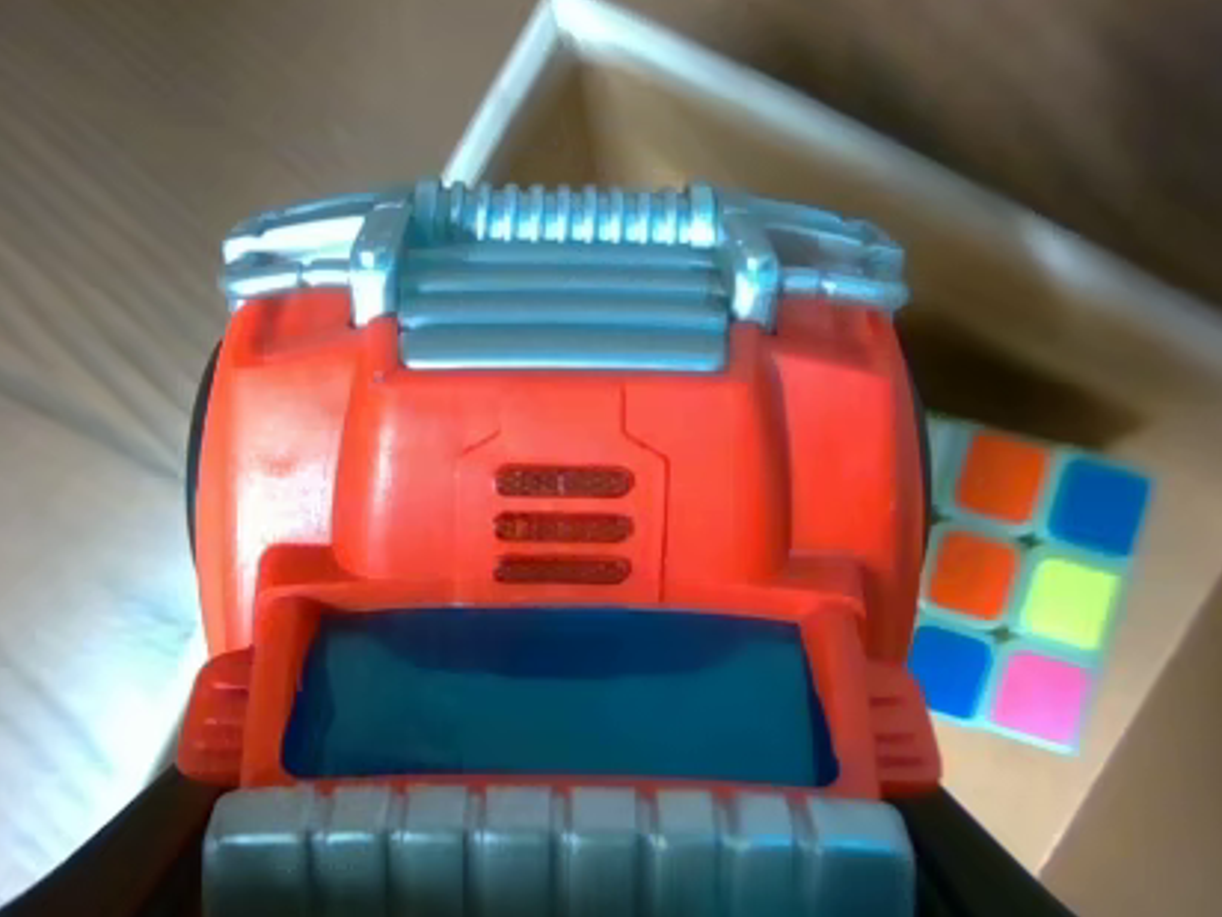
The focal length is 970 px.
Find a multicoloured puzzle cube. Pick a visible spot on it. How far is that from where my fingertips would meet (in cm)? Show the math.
Where the fingertips would meet: at (546, 792), depth ≈ 9.5 cm
Multicoloured puzzle cube: at (1042, 503), depth ≈ 18.4 cm
Forward = object depth - fingertip depth = 18.4 - 9.5 = 8.9 cm
Right of the fingertips ≈ 9.5 cm
Down from the fingertips ≈ -2.2 cm
Straight-line distance = √(forward² + right² + down²) = √(8.9² + 9.5² + (-2.2)²) = 13.2 cm
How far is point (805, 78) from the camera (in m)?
0.24
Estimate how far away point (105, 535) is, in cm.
26.0
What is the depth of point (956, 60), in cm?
23.4
